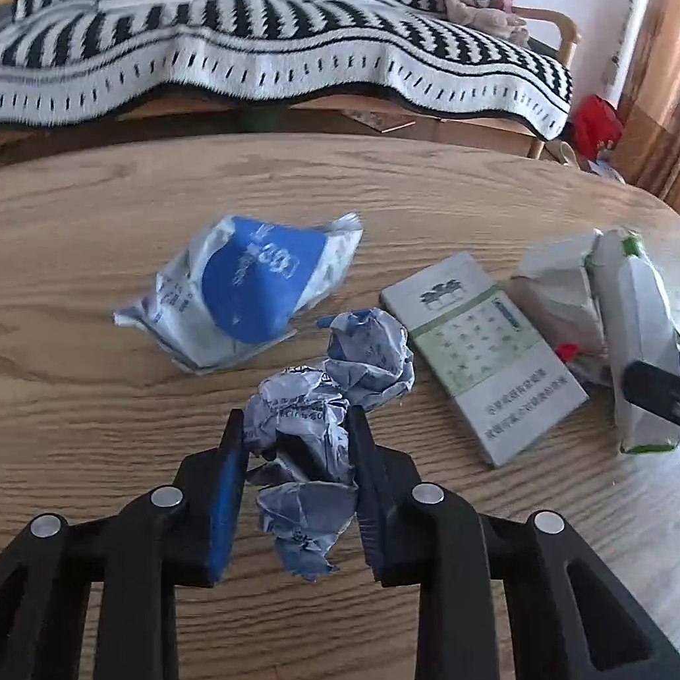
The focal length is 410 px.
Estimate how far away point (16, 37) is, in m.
0.568
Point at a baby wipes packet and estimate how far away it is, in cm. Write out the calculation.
Pixel: (226, 300)
Edge pixels: (199, 231), (289, 323)
Size in pixels = √((289 − 199)² + (323 − 231)²) = 129 px
True size ≈ 4.9 cm
Distance from the camera = focal length × true size / size in pixels = 410 × 4.9 / 129 = 15.6 cm
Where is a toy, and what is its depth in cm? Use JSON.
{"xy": [489, 21], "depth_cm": 85.6}
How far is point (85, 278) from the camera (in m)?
0.201
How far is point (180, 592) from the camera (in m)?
0.114
